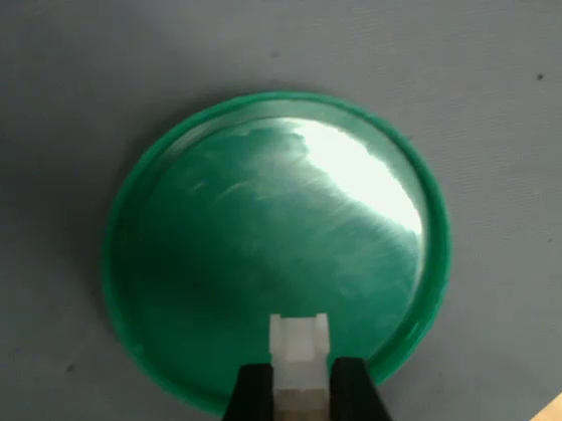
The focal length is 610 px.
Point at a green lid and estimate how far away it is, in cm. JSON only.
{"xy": [286, 203], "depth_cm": 15.8}
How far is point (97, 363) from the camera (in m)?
0.169
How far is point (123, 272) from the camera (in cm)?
15.9
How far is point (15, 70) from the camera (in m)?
0.144
